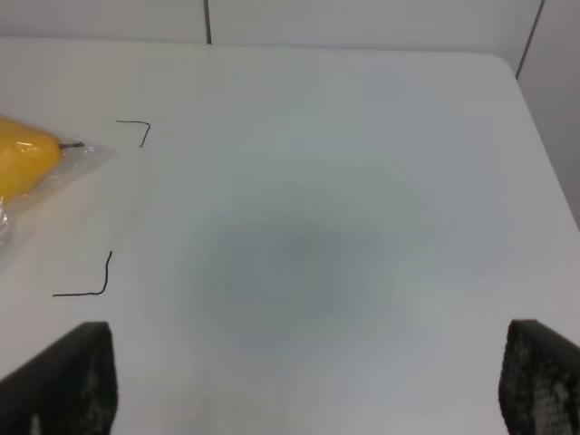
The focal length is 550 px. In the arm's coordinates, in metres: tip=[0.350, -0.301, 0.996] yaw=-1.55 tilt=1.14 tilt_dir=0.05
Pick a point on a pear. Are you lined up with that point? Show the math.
Pear: pixel (23, 159)
Spot straight below the gripper: below the image
Offset right in the image ≈ -0.231 m
Offset up in the image ≈ 0.305 m
Image right, in the arm's axes = (cos(yaw), sin(yaw)) = (cos(-1.55), sin(-1.55)) = (0.021, -1.000)
Image up, in the arm's axes = (-sin(yaw), cos(yaw)) = (1.000, 0.021)
Move = offset right × image right + offset up × image up = -0.231 × (0.021, -1.000) + 0.305 × (1.000, 0.021) = (0.300, 0.237) m
New position = tip + move = (0.350, -0.301) + (0.300, 0.237) = (0.650, -0.064) m
Distance to move = √(0.300² + 0.237²) = 0.382 m
Lined up (within 0.02 m)? 0.382 ≥ 0.02, so no
